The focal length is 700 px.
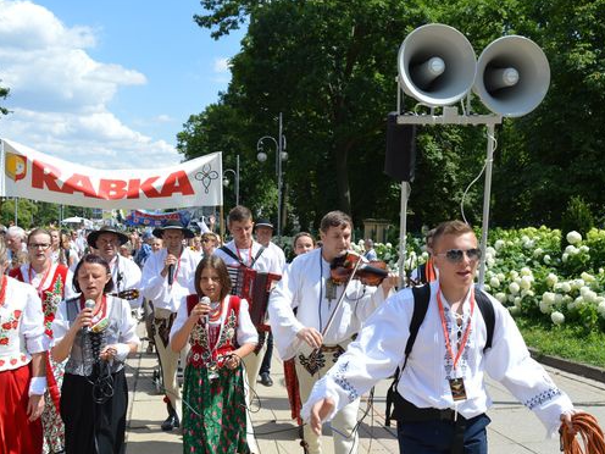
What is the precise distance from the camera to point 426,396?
3111 millimetres

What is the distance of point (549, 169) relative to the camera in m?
25.1

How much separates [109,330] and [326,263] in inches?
62.7

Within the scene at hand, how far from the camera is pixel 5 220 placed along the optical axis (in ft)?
248

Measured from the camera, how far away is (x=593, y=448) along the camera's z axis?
112 inches

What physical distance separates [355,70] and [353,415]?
1038 inches

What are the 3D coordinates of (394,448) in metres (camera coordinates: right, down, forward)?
(0.80, 1.93, 6.08)

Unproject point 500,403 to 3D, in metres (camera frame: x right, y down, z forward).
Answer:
(2.19, 1.95, 7.66)

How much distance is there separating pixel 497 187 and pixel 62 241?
17589mm

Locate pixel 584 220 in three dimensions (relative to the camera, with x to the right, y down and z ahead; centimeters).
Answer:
(599, -14, 1469)

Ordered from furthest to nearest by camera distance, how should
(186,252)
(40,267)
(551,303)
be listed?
1. (551,303)
2. (186,252)
3. (40,267)

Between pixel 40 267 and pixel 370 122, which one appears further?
pixel 370 122

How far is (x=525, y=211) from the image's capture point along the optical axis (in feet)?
88.3

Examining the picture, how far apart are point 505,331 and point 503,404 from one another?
4.76 meters

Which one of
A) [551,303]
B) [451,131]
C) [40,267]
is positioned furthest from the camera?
[451,131]

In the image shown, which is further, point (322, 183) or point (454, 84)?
point (322, 183)

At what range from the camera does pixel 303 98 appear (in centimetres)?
2855

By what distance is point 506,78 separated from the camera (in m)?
6.13

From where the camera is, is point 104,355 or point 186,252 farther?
point 186,252

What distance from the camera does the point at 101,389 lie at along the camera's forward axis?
14.3 feet

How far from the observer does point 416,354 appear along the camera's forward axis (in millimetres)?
3181

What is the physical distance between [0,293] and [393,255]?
1419 centimetres

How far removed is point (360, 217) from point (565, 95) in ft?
41.7
